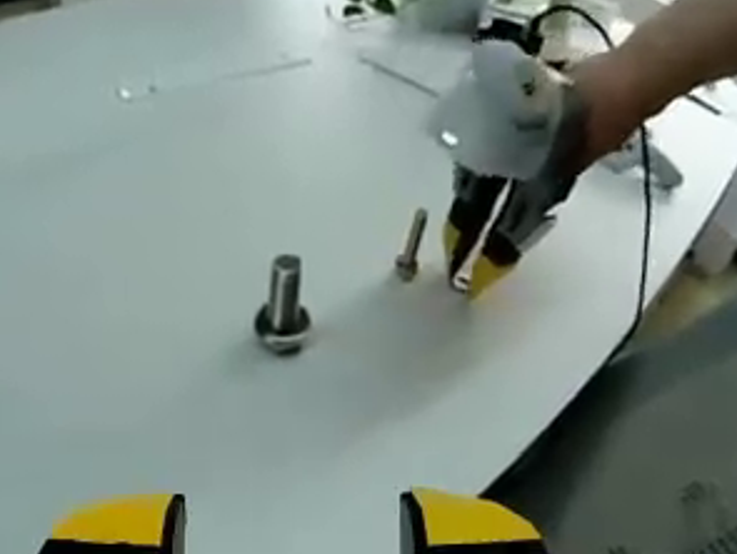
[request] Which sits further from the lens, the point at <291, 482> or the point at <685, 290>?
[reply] The point at <685, 290>.
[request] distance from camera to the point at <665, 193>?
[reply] 64.2cm.
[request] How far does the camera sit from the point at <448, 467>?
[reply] 30.4cm.
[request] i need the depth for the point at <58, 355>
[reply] 30.5cm.
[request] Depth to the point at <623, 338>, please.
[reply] 41.6cm.
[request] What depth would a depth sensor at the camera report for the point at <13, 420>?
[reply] 26.2cm.
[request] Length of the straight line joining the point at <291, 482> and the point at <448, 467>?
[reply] 9.5cm.
